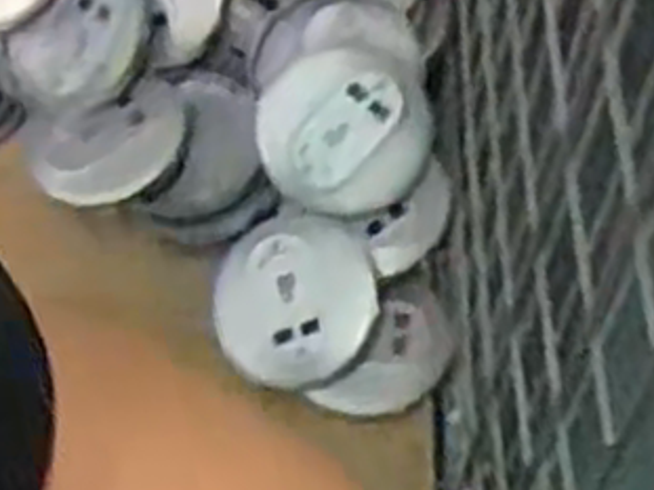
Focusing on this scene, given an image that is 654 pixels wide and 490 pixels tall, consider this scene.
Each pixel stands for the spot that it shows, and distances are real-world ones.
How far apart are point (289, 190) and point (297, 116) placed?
0.195ft

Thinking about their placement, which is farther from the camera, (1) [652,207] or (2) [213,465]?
(1) [652,207]

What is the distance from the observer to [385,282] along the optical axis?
3.735ft

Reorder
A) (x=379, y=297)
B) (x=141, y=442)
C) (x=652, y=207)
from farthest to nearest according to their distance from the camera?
1. (x=379, y=297)
2. (x=652, y=207)
3. (x=141, y=442)

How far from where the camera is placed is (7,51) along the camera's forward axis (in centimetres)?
115.6

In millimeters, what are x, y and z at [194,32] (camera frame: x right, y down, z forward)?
(-101, -162, 1152)

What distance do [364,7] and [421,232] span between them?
0.176m

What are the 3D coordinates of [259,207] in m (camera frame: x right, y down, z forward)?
(-0.051, -0.029, 1.162)

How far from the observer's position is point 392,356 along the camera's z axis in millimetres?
1131

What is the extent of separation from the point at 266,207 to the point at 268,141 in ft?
0.165

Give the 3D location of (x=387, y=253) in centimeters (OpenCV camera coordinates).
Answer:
(4.6, 0.6, 116.4)

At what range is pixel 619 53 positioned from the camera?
0.655m

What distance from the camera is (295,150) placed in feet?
3.767

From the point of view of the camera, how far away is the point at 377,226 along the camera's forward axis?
1.150 metres

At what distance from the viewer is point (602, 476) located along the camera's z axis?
0.757 meters

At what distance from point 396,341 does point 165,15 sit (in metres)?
0.303

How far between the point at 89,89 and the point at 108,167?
0.214ft

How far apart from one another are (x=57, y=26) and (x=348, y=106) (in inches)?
9.22

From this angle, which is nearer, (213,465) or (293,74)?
(213,465)

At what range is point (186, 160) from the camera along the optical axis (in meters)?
1.162

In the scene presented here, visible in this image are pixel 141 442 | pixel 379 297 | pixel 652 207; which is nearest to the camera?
pixel 141 442

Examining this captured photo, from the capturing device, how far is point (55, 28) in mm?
1157
